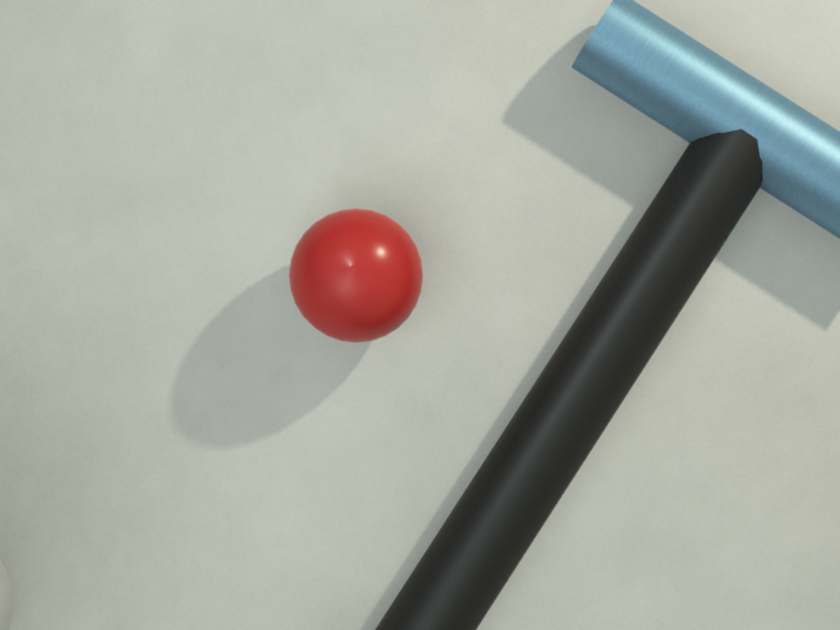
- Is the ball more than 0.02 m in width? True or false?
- True
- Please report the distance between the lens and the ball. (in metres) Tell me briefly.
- Maybe 0.406 m.
